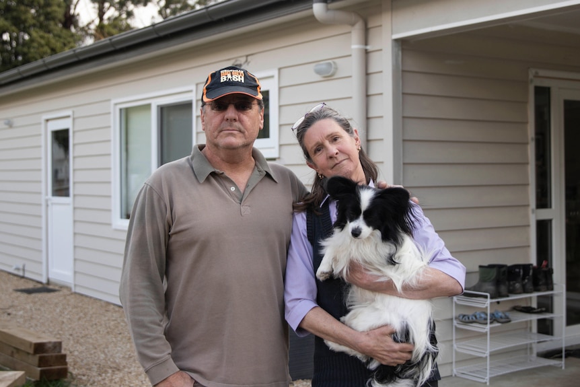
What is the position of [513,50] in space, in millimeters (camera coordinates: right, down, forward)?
(1897, -1210, 5125)

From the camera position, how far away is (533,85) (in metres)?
5.32

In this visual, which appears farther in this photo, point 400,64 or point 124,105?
point 124,105

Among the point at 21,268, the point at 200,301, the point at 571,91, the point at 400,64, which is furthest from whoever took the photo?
the point at 21,268

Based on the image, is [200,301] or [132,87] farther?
[132,87]

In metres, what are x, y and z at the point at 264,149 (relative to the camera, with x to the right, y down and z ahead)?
(-0.24, -0.42, 5.77)

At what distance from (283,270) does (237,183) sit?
1.22 ft

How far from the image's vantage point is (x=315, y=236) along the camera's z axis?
89.1 inches

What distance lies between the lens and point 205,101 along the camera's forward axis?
2293mm

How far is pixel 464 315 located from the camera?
4.84 metres

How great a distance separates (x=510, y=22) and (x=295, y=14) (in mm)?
1848

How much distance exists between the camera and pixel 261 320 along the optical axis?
2201 millimetres

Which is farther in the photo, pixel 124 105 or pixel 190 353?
pixel 124 105

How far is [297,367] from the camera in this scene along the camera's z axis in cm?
453

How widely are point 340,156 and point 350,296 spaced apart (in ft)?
1.70

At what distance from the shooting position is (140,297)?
212 centimetres

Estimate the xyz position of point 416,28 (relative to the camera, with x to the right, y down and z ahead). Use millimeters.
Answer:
(896, -1165, 4270)

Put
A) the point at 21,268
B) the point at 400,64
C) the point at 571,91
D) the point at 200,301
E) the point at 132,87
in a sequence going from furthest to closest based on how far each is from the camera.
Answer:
the point at 21,268
the point at 132,87
the point at 571,91
the point at 400,64
the point at 200,301

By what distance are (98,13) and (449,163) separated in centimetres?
2311

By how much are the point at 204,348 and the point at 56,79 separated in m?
7.42

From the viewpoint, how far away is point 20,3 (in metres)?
20.0

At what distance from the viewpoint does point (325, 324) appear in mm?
2084

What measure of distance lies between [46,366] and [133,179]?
3595 millimetres
